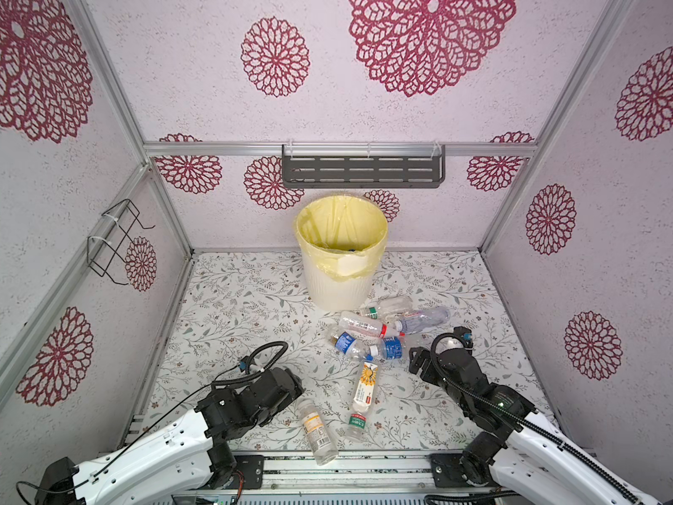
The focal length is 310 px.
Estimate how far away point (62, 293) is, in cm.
63.5
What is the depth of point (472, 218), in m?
1.179
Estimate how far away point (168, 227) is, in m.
1.143
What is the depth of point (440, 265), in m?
1.193
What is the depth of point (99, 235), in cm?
75.4
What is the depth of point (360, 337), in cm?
99.0
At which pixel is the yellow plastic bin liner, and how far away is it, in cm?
(343, 236), 107.9 cm
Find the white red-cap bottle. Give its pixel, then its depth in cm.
(365, 323), 95.8 cm
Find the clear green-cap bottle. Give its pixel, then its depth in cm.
(404, 303), 106.5 cm
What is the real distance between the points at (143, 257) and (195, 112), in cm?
46.3
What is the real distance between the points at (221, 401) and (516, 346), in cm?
89.0
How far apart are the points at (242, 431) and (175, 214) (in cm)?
85.4
